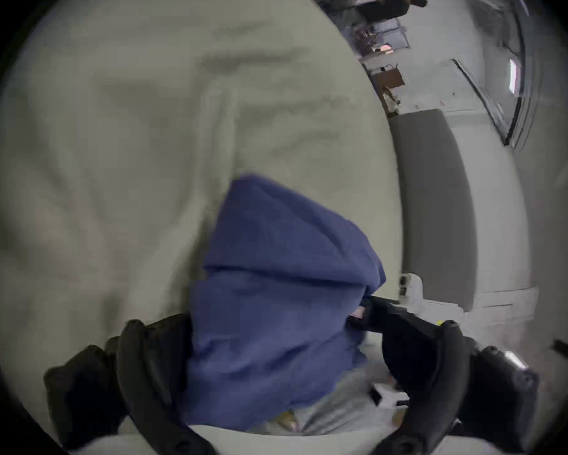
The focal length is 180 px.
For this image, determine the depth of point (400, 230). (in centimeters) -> 90.1 cm
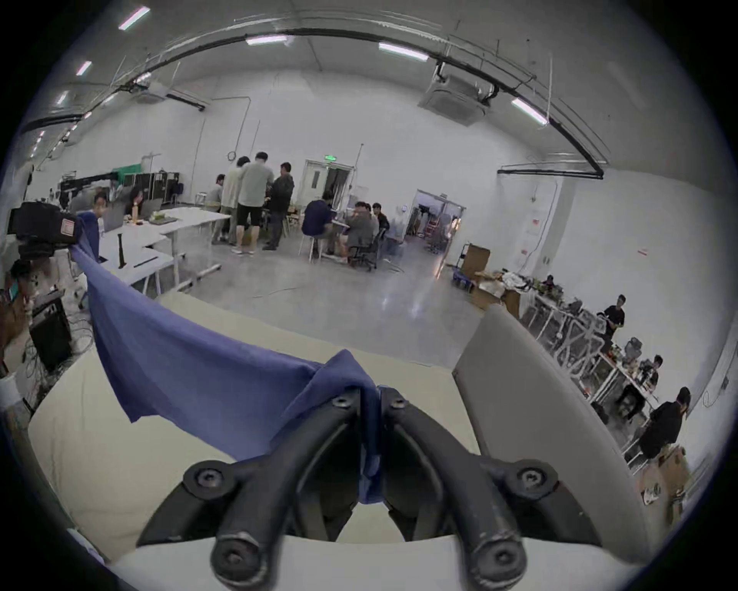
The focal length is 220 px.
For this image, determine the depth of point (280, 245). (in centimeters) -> 422.3 cm
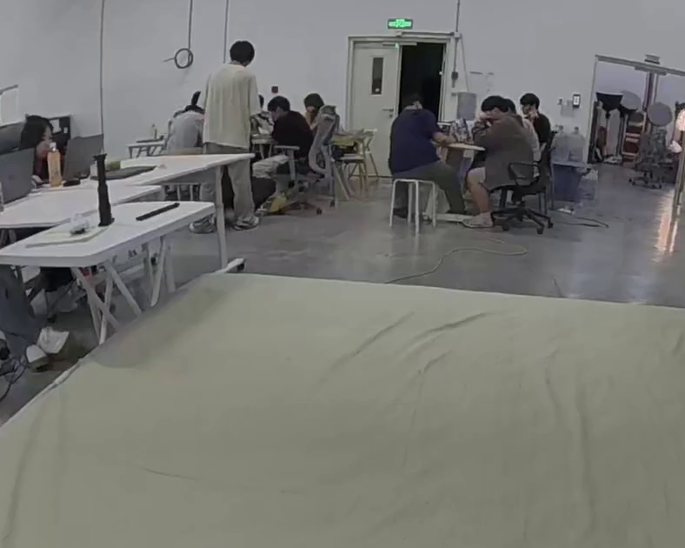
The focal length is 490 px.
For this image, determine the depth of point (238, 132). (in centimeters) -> 399.6 cm
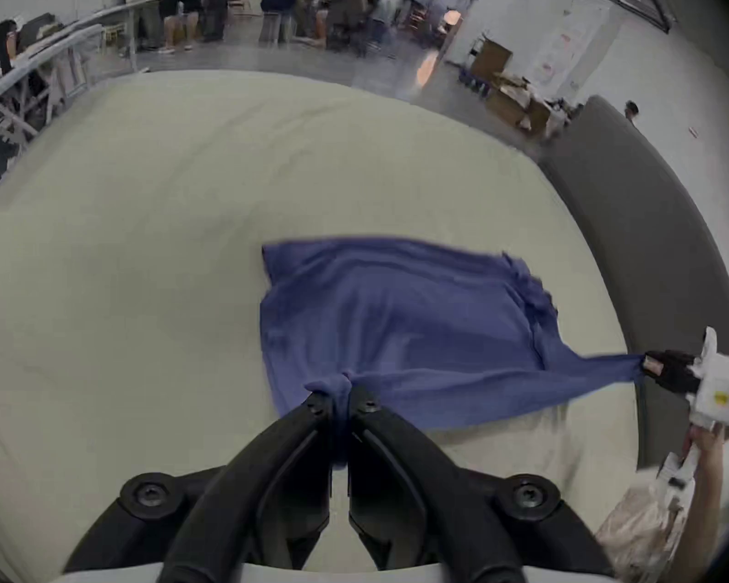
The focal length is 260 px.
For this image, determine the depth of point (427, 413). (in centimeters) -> 25.2 cm
